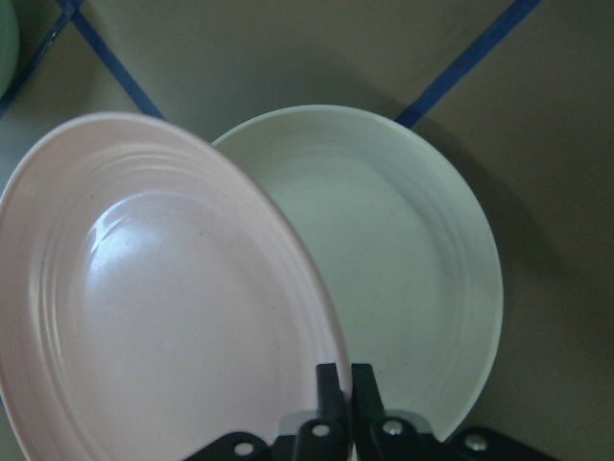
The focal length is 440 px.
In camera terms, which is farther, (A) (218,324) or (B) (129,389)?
(B) (129,389)

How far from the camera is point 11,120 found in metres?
0.344

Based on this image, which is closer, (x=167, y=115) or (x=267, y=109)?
(x=267, y=109)

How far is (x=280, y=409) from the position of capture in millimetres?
166

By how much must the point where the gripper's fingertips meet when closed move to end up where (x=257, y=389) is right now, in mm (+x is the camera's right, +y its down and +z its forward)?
(-32, 2, 9)

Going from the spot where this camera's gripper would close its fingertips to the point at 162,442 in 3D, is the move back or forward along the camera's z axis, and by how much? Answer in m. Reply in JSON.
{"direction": "forward", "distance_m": 0.029}

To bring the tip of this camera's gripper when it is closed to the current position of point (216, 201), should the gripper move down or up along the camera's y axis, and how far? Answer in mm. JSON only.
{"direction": "up", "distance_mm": 69}

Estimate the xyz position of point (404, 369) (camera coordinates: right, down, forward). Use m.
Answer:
(0.051, 0.074, 0.241)

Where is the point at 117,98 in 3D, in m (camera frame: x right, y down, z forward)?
(-0.134, -0.094, 0.311)

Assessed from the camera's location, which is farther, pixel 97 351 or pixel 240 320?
pixel 97 351

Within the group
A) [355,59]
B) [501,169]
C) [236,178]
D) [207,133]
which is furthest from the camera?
[207,133]

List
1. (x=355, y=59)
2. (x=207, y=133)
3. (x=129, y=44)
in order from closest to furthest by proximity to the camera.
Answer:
(x=355, y=59), (x=207, y=133), (x=129, y=44)

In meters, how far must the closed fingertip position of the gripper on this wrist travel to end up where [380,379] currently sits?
0.092

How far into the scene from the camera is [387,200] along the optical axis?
244 millimetres

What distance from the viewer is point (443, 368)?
23.1 cm

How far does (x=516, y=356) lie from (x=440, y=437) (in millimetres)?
57

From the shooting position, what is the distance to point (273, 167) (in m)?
0.259

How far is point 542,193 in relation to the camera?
0.225m

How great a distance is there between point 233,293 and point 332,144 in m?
0.113

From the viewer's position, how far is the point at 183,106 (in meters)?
0.294

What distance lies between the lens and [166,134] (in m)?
0.151

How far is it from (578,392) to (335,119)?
18.4 centimetres

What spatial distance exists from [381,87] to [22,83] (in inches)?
10.93

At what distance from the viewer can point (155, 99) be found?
0.301 metres

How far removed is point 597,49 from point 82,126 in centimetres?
23.5

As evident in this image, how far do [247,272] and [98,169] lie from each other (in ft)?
0.250

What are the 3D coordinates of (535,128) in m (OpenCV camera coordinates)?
(0.115, -0.053, 0.225)
